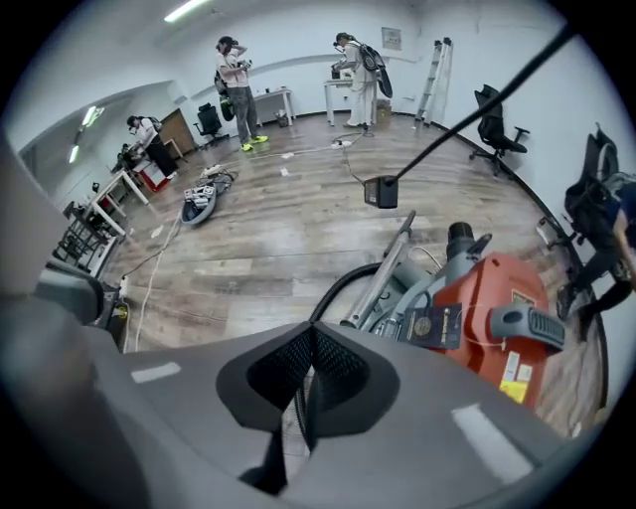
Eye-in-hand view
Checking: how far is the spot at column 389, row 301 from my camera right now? about 0.444 m
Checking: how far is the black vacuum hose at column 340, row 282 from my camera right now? about 0.581 m
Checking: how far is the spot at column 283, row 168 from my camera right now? about 1.312 m
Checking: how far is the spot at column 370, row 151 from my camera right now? about 1.342 m
